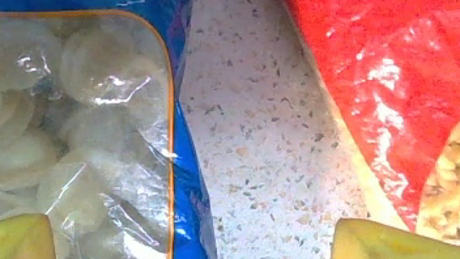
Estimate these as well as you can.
To spot the red bag near x=433, y=33 near the beginning of an edge-to-edge sweep of the photo, should the sweep begin at the right or left edge? -> right
Swinging the camera right or left: which one points it more away from the red bag near x=433, y=33? -> left
